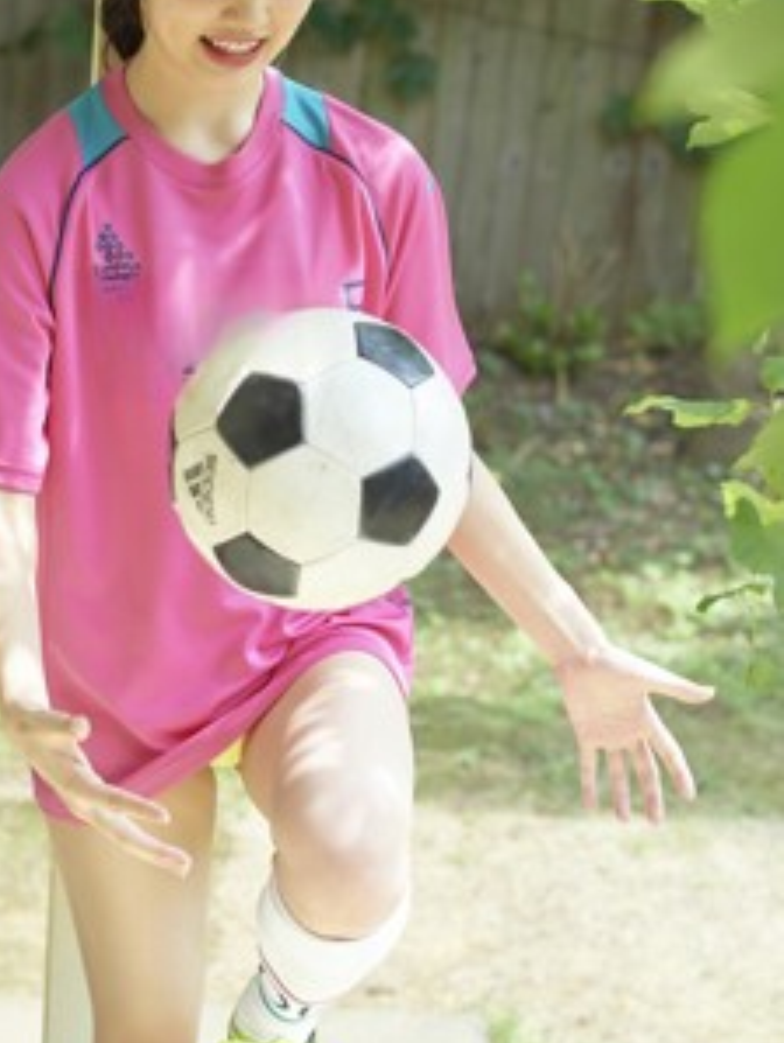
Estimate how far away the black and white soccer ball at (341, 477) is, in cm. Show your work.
Edges: (324, 307), (324, 612)
True size: about 21.1 cm
Apparent size = 612 - 307 = 305 px
Focal length: about 4030 px
Depth = focal length * true size / apparent size = 4030 * 21.1 / 305 = 278.8 cm
